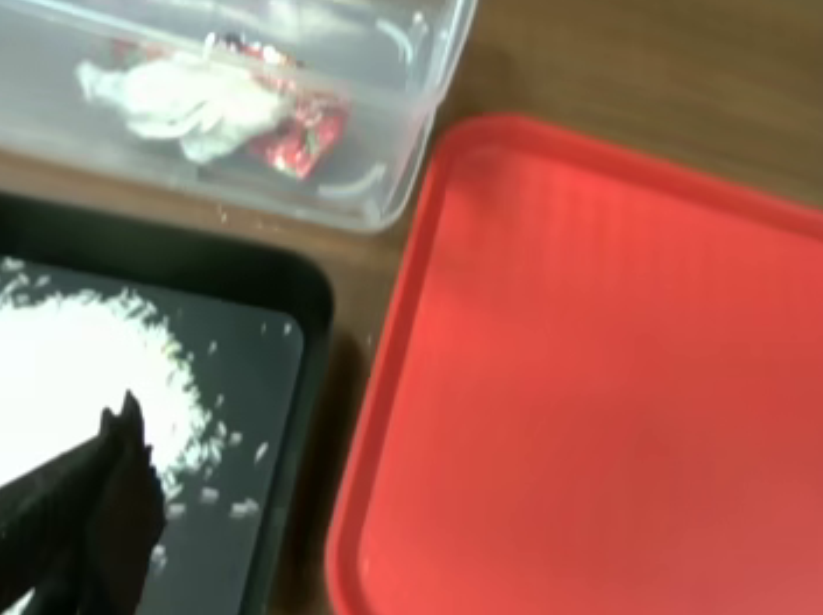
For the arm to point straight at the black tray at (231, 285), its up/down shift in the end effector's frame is 11.3 cm down.
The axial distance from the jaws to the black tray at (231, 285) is 22.1 cm.
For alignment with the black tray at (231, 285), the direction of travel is left.
